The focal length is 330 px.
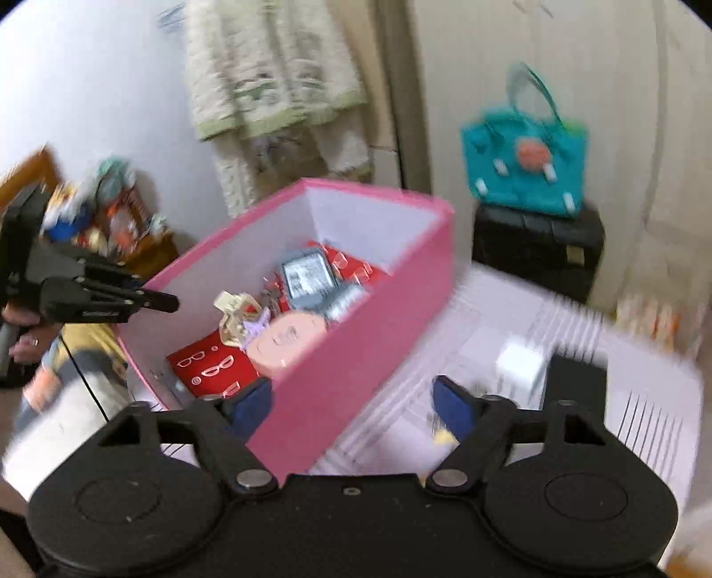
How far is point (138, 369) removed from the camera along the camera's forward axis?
20.9cm

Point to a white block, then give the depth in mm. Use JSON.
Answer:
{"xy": [521, 367], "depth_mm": 255}

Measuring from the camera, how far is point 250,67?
28.57 inches

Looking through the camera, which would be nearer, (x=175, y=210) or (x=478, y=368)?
(x=478, y=368)

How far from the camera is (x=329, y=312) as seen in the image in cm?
32.4

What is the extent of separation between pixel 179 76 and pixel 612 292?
186.0 cm

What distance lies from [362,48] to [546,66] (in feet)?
2.044

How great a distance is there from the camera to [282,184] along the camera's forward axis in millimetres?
1473

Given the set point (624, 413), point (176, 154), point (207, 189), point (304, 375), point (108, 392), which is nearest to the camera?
point (304, 375)

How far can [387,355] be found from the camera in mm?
276

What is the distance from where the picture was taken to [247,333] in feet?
1.094

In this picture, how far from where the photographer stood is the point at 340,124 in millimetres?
1060

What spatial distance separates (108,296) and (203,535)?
0.860 feet

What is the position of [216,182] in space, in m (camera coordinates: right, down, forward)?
(-0.637, -0.598, 1.403)

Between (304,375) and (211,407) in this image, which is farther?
(304,375)

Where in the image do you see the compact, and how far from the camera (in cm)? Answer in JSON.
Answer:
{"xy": [289, 340], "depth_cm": 28.6}

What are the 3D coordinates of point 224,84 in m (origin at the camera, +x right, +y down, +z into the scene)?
(-0.348, -0.616, 0.712)

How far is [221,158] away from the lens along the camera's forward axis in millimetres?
892

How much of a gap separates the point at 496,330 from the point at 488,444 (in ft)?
0.903
